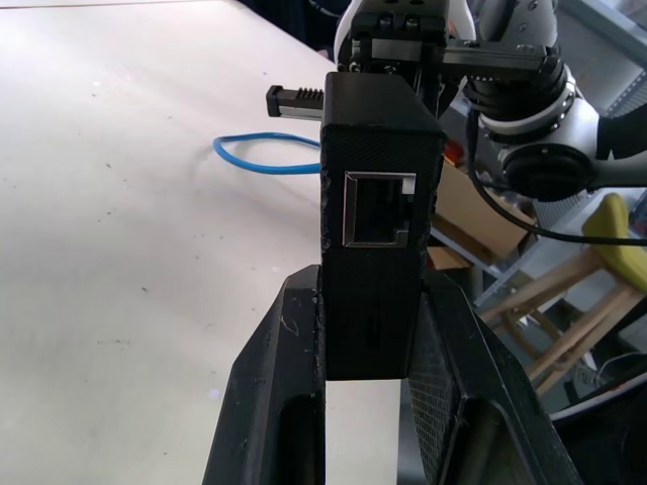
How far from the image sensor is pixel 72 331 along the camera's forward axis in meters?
0.167

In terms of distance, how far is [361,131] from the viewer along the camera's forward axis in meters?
0.072

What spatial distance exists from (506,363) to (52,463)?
14.9 cm

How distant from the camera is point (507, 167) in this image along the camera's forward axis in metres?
0.303

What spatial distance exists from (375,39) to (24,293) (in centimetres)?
17.8

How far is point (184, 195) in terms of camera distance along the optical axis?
266 millimetres

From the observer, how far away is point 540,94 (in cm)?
25.6

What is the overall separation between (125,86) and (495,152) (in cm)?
30.9

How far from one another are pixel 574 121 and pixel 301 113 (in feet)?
0.676

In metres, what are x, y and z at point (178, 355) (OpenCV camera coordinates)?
(-0.067, 0.051, 0.183)

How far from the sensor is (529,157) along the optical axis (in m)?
0.288

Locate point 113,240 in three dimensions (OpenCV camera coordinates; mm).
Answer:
(-112, -2, 212)

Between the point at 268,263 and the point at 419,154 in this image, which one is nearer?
the point at 419,154

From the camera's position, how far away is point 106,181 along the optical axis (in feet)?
0.790

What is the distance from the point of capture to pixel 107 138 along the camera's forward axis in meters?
0.270

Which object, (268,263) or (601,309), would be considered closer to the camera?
(268,263)

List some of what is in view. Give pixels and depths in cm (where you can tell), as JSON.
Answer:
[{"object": "blue Ethernet cable", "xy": [267, 169]}, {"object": "small black box", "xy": [376, 216], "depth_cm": 7.8}, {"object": "beige table", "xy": [121, 231], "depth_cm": 21.9}]

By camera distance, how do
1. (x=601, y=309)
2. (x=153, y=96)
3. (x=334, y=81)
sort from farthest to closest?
1. (x=601, y=309)
2. (x=153, y=96)
3. (x=334, y=81)
